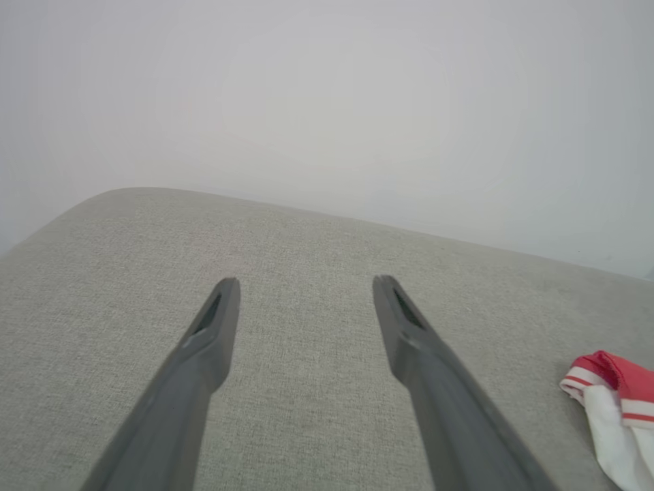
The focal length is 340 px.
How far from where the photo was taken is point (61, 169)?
585mm

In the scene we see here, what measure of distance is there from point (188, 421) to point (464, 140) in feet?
1.993

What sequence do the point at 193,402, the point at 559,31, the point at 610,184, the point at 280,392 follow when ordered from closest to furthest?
the point at 193,402 < the point at 280,392 < the point at 559,31 < the point at 610,184

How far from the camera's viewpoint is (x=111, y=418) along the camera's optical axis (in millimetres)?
187

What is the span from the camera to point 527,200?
62.8 cm

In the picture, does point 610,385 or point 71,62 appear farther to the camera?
point 71,62

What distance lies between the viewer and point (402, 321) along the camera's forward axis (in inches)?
3.12

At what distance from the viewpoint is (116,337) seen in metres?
0.232

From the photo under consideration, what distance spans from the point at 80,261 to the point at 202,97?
349 millimetres

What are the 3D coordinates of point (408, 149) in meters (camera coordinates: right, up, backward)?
(0.141, 0.167, -0.576)

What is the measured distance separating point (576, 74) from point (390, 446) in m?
0.602

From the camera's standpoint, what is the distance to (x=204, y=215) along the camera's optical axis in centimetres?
40.5

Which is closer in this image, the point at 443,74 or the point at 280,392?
the point at 280,392

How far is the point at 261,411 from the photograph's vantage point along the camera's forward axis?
0.207m

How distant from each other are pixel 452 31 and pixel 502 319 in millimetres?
414

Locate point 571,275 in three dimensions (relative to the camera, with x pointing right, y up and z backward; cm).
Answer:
(28.7, -3.5, -39.9)

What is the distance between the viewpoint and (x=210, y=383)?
0.075m

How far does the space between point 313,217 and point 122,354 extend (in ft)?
0.897

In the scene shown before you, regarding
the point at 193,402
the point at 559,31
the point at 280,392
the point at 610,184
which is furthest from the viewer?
the point at 610,184

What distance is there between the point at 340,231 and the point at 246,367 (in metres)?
0.222

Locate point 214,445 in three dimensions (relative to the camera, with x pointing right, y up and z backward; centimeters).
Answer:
(-6.3, -11.3, -18.7)

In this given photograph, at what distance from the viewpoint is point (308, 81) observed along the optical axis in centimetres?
51.9
